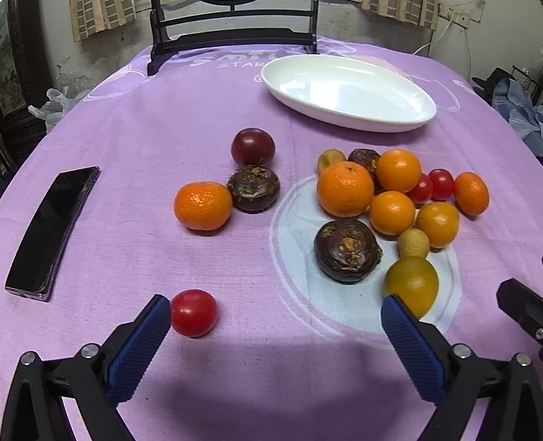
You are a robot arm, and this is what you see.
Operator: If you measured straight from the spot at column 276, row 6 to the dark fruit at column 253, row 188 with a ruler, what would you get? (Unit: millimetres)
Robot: Approximately 1039 mm
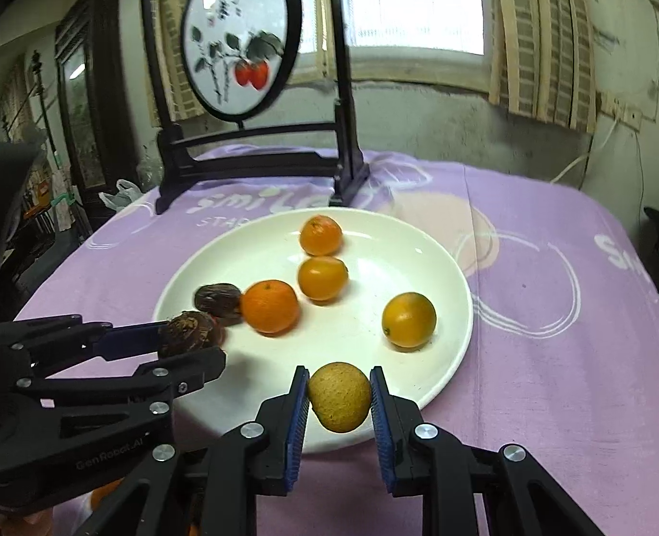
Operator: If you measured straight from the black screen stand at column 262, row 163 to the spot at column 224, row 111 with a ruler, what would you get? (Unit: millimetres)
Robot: Approximately 113 mm
